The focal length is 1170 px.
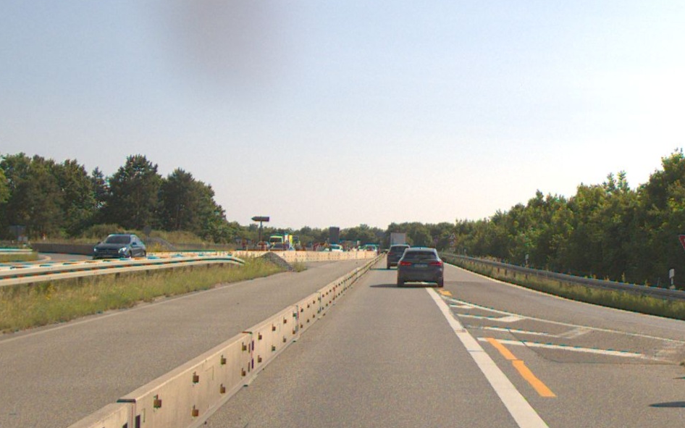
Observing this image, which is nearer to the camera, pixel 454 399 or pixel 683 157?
pixel 454 399

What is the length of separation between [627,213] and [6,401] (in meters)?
47.1

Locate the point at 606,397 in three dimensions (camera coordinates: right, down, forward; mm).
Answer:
(2695, 1789, 11760)

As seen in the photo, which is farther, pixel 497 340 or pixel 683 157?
pixel 683 157

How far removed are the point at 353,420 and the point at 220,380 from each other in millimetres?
1423

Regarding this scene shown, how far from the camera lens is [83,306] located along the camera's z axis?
24742 millimetres

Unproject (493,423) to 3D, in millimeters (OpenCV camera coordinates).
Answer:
(1300, 1724, 9986)

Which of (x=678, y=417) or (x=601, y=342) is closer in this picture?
(x=678, y=417)

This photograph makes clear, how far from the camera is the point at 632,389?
1235 cm

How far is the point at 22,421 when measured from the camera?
33.0ft

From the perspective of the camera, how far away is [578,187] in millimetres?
68434

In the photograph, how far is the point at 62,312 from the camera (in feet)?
74.5

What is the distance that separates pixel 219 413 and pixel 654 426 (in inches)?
151

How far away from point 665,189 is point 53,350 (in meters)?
39.1

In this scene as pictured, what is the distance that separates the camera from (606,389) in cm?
1247

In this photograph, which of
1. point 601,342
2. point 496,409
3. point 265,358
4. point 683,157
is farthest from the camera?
point 683,157

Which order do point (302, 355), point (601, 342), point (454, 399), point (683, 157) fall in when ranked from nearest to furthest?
point (454, 399)
point (302, 355)
point (601, 342)
point (683, 157)

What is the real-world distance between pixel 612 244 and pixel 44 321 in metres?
37.8

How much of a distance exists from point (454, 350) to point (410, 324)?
5.65m

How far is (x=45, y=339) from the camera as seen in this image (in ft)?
61.1

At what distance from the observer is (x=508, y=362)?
50.1 feet

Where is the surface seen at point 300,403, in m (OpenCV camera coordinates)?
(-0.40, 1.73, 11.28)

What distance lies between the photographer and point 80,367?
14.5 metres
